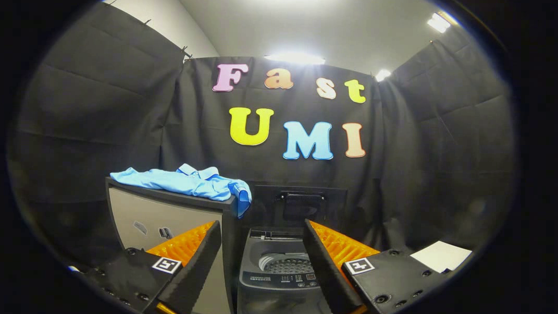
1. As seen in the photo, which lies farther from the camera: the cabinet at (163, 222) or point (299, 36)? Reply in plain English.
Point (299, 36), it's more distant.
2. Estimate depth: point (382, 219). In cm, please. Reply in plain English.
I'd estimate 99.9 cm.
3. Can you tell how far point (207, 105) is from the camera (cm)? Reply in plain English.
Looks like 112.5 cm.
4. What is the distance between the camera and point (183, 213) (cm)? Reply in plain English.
Point (183, 213) sits about 33.1 cm away.
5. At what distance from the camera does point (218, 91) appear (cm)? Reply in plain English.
I'd say 116.6 cm.
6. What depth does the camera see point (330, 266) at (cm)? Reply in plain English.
Roughly 7.7 cm from the viewpoint.
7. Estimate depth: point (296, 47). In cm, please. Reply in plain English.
About 212.6 cm from the camera.
